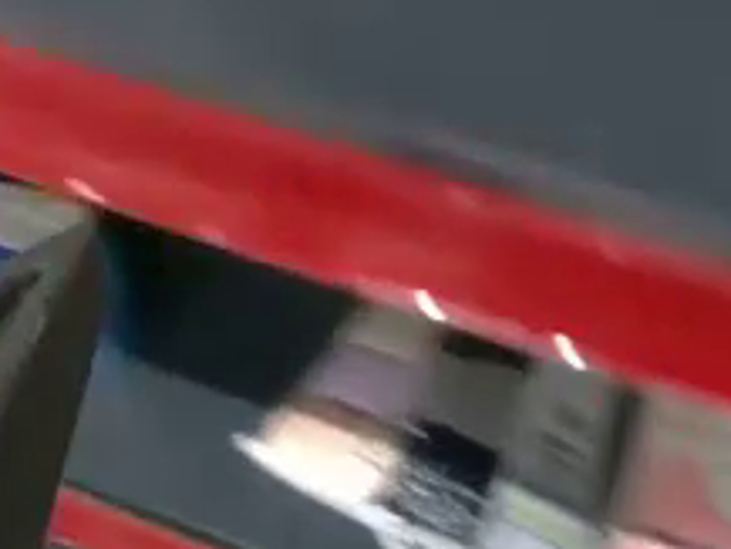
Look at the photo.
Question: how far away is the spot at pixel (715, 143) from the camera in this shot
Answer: 11.4 inches.

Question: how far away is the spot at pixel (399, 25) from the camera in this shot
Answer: 12.6 inches.

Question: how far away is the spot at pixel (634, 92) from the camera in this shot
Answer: 11.9 inches.

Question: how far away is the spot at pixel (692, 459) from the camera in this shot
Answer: 26.8 inches.

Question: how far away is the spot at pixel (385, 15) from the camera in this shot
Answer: 12.7 inches.

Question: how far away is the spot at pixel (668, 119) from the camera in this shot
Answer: 11.6 inches.

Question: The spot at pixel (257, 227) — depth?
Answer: 12.6 inches.

